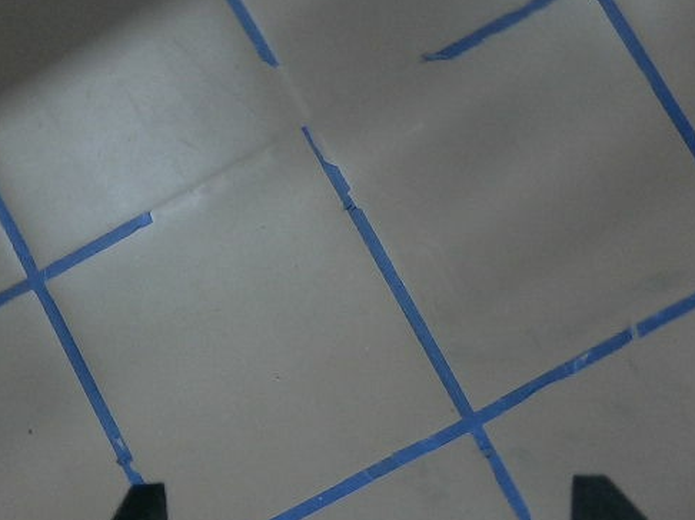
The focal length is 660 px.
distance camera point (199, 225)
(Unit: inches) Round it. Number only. 20
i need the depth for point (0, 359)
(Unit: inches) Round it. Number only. 20
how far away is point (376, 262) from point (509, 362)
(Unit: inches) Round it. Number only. 5
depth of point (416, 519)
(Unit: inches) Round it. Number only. 19
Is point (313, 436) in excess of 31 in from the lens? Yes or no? No
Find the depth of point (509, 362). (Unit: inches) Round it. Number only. 19
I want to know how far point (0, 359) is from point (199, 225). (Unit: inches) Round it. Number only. 7
